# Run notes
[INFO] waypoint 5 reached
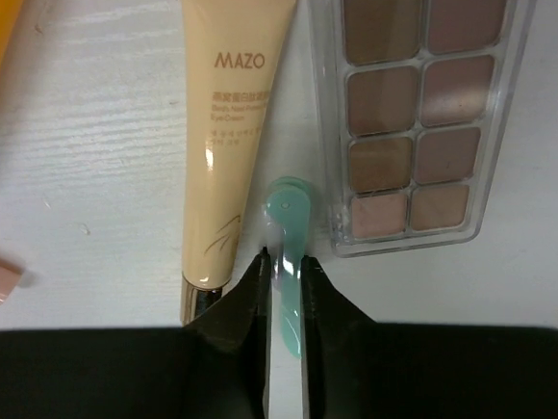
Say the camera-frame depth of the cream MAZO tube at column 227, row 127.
The z-distance from the camera to the cream MAZO tube at column 227, row 127 is 100 millimeters.

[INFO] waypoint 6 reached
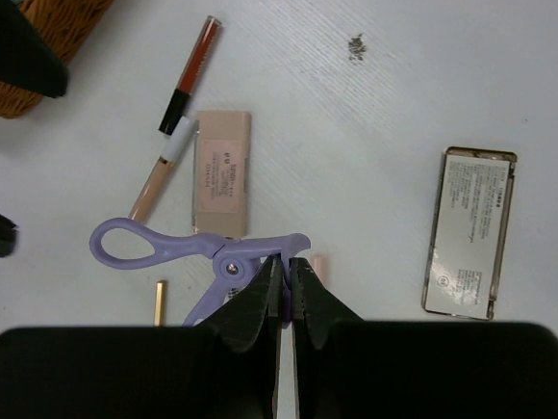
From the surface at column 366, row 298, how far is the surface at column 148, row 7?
Straight-line distance, the surface at column 366, row 298 to the surface at column 148, row 7: 307 millimeters.

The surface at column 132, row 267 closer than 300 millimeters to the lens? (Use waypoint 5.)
yes

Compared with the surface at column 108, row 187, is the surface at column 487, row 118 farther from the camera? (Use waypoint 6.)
no

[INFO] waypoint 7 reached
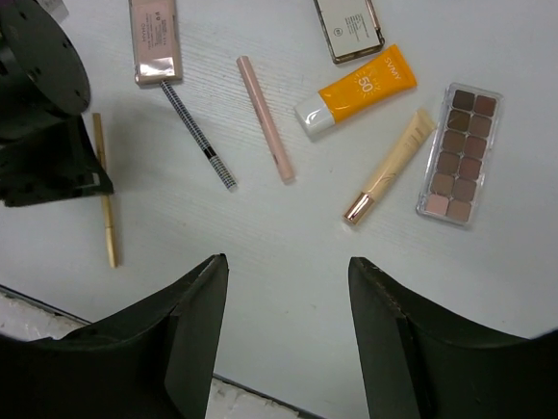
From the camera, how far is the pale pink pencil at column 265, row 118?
As far as I can tell, the pale pink pencil at column 265, row 118 is 363 millimeters from the camera.

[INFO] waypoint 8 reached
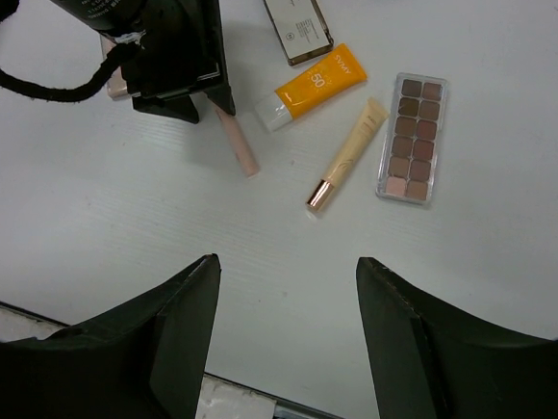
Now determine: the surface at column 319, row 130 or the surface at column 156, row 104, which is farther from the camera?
Measured from the camera, the farther of the surface at column 319, row 130 and the surface at column 156, row 104 is the surface at column 319, row 130.

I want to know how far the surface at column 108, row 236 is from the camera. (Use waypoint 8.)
The camera is separated from the surface at column 108, row 236 by 390 millimeters.

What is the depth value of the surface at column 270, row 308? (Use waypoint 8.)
The range from the camera to the surface at column 270, row 308 is 364 millimeters.

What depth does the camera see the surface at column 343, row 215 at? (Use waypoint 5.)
The depth of the surface at column 343, row 215 is 132 millimeters.

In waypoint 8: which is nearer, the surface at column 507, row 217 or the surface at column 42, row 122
Between the surface at column 507, row 217 and the surface at column 42, row 122, the one more in the foreground is the surface at column 507, row 217.

